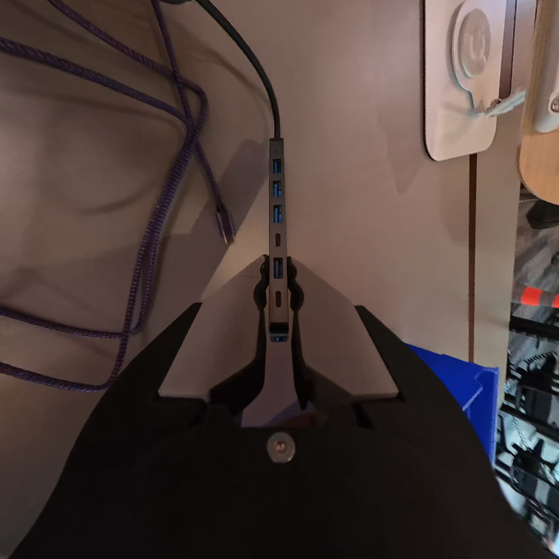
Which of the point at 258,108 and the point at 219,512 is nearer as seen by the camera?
the point at 219,512

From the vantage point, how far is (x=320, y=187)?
8.79 inches

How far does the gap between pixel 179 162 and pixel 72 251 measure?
0.085 m

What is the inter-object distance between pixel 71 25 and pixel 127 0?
0.034 metres

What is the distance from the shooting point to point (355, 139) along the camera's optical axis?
233mm

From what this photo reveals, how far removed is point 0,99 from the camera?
0.119 m

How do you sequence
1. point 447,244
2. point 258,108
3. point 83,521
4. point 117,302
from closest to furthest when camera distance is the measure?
1. point 83,521
2. point 117,302
3. point 258,108
4. point 447,244

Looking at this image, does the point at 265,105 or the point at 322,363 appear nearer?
the point at 322,363

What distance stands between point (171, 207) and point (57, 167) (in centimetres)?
6.0

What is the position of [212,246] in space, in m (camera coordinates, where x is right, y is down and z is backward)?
(-0.051, -0.025, -0.185)

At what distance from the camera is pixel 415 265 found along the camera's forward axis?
0.322 meters

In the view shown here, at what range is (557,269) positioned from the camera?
3.288 m

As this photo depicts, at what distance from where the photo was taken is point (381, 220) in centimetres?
27.3

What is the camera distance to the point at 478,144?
13.17 inches

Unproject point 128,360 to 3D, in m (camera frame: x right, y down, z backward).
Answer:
(-0.107, 0.057, -0.169)

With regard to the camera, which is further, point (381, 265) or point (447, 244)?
point (447, 244)

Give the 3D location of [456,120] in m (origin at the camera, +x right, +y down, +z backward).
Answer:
(0.219, -0.197, -0.299)

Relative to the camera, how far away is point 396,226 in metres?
0.287

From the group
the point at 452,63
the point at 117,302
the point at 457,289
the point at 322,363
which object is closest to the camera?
the point at 322,363

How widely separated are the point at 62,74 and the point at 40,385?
177 mm

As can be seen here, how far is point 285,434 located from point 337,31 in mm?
287

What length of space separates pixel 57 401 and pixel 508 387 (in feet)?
13.394

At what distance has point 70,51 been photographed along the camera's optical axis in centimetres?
12.8
